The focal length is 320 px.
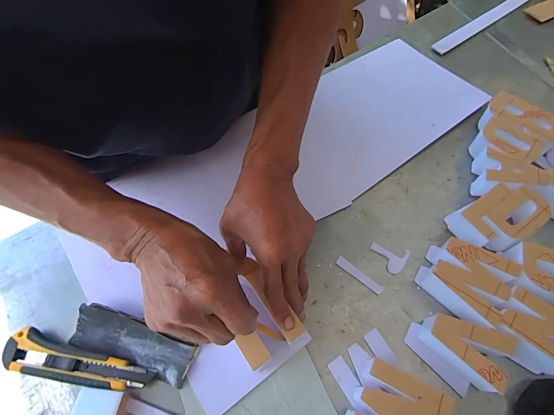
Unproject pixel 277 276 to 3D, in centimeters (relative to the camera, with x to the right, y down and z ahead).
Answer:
(0.1, 6.7, 31.5)

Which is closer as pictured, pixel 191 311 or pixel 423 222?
pixel 191 311

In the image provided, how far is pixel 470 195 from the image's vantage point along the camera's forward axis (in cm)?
44.3

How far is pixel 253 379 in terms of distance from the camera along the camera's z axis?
0.350m

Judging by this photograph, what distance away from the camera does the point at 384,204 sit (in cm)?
44.6

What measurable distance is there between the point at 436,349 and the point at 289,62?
34.3 centimetres

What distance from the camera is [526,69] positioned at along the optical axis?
56.8 centimetres

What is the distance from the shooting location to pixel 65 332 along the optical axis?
384 millimetres

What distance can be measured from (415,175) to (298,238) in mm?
260

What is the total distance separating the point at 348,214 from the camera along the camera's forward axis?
17.35 inches

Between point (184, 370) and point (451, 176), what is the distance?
43.6cm

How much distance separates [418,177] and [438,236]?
0.097m

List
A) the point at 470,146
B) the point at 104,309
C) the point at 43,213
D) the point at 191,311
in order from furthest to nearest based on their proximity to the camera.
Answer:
the point at 470,146, the point at 104,309, the point at 43,213, the point at 191,311

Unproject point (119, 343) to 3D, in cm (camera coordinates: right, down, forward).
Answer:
(-17.1, 15.0, 37.3)

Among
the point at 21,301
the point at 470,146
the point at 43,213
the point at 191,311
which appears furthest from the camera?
the point at 470,146

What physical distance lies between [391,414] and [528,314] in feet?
0.605

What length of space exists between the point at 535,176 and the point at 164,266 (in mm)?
467

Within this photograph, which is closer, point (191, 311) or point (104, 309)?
point (191, 311)

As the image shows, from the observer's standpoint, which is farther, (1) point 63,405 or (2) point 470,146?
(2) point 470,146

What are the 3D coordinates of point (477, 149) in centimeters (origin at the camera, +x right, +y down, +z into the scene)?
(30.0, -8.7, 45.7)

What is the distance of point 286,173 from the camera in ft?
1.069

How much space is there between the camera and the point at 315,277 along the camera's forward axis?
403mm

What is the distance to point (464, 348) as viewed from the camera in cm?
31.5
